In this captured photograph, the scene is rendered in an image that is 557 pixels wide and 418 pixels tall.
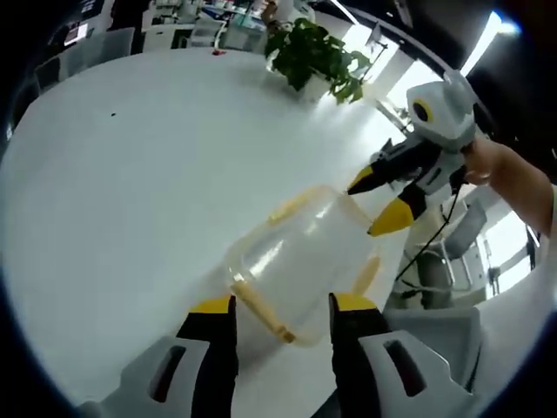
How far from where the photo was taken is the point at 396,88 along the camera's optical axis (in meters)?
3.588

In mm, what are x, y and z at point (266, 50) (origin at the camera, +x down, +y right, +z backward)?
(-473, -51, -399)

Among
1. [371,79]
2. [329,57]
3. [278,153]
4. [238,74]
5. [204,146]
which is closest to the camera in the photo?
[204,146]

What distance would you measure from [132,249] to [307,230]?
0.233 meters

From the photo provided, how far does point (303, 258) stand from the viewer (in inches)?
9.44

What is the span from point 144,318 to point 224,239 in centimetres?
13.4

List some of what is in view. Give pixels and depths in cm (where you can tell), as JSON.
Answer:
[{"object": "potted plant", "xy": [313, 57], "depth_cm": 39.2}, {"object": "clear plastic food container", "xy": [300, 261]}, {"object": "white table", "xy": [130, 174], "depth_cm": 18.5}]

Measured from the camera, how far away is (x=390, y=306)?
1126mm

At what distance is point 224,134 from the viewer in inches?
11.88

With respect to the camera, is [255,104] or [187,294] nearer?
[187,294]

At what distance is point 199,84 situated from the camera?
0.374 m

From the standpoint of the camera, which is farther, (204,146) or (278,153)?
(278,153)

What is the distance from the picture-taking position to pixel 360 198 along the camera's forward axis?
381 mm

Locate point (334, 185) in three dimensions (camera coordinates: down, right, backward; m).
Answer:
(-0.049, 0.102, -0.360)

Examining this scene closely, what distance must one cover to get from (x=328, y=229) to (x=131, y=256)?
27.6 centimetres

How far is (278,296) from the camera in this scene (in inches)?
7.77

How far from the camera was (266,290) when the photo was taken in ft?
0.641

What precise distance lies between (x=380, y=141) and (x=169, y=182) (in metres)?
0.852
